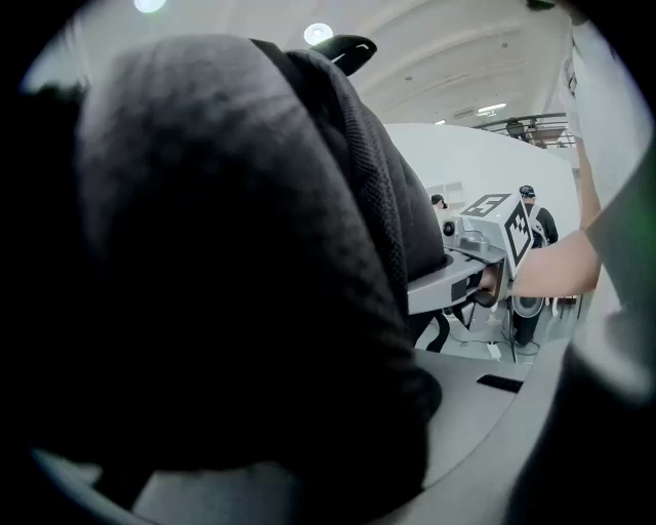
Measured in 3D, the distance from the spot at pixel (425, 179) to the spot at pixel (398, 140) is 1.08 meters.
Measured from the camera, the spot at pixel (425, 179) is 2.26 meters away.
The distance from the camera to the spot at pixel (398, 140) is 2.50 meters.
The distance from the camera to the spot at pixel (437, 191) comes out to 2.10 meters.
